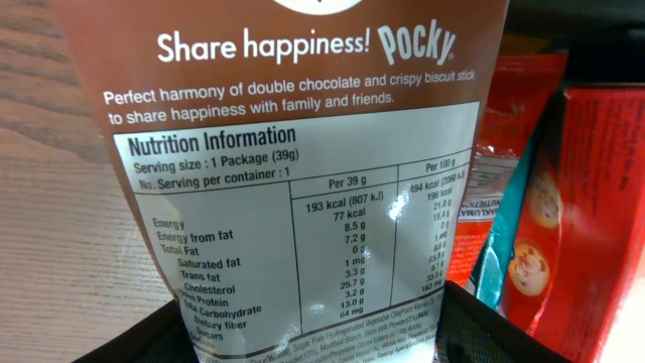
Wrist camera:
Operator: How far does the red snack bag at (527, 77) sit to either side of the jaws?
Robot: 64mm right
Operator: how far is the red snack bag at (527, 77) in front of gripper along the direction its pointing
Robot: around 34mm
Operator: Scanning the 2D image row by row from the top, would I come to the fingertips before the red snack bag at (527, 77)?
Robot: no
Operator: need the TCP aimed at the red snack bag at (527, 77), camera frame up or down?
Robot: up
